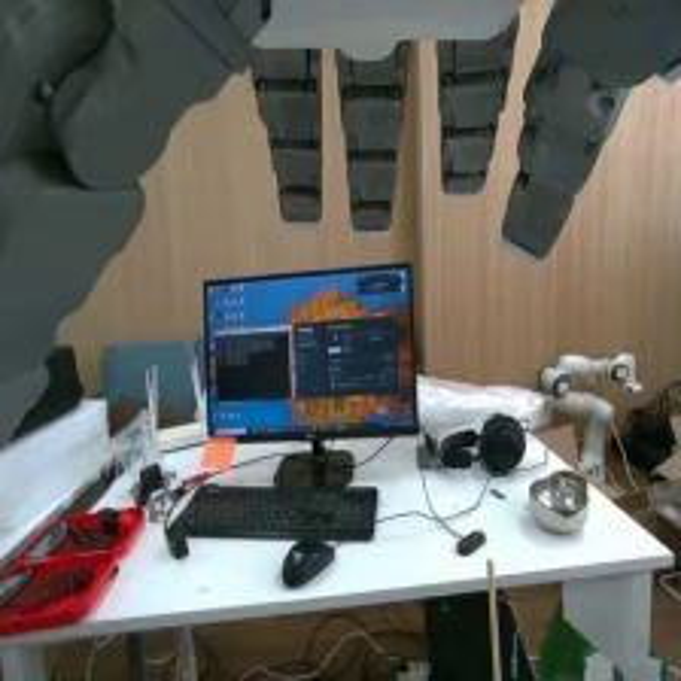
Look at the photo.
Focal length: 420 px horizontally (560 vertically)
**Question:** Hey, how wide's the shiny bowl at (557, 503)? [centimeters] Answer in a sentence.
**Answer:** The true width of the shiny bowl at (557, 503) is 11.1 cm.

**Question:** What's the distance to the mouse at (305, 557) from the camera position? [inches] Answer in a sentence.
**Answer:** Looking through the camera, the mouse at (305, 557) is about 29.1 in away.

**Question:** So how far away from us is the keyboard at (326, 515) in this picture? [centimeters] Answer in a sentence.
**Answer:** Relative to the camera, the keyboard at (326, 515) sits at a depth of 88.7 cm.

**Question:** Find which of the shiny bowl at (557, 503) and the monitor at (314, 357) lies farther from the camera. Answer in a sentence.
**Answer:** Between the shiny bowl at (557, 503) and the monitor at (314, 357), the greater distance from the camera belongs to the monitor.

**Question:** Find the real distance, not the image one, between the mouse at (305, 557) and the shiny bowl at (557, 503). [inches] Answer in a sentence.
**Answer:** As the crow flies, the mouse at (305, 557) to the shiny bowl at (557, 503) is 19.4 in.

